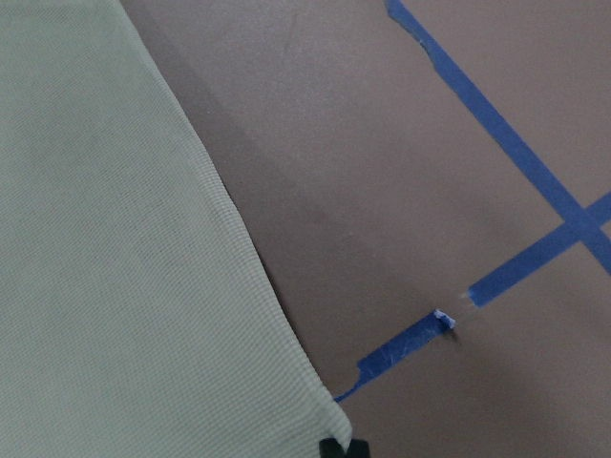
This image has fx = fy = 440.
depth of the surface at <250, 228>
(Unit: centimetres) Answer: 22.3 centimetres
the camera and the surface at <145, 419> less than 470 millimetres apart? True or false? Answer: true
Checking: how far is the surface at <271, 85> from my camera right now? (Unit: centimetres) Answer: 23.8 centimetres
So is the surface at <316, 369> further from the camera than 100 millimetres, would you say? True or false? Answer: true
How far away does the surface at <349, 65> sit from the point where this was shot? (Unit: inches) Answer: 9.1 inches
